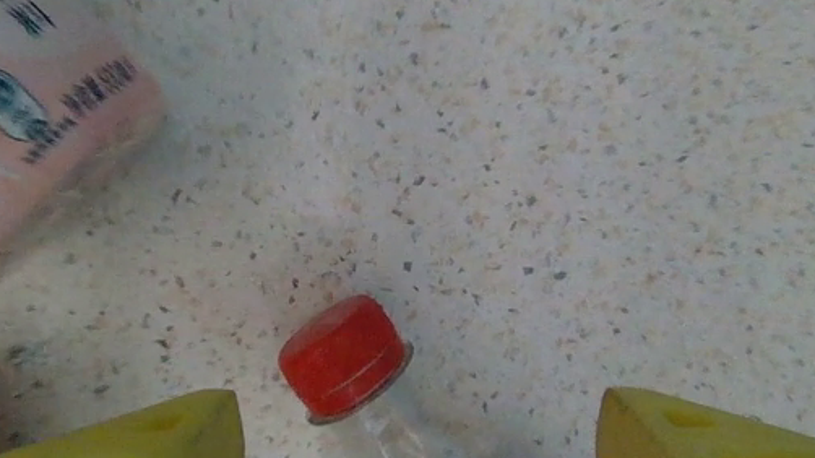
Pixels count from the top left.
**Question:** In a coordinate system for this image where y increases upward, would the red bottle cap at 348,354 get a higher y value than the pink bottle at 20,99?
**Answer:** no

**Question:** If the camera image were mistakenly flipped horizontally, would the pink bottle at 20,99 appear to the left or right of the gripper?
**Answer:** right

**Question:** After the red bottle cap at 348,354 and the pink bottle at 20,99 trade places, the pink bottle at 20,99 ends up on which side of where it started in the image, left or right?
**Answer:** right

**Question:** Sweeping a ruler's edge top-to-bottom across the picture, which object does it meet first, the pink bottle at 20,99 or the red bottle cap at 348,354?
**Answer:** the pink bottle

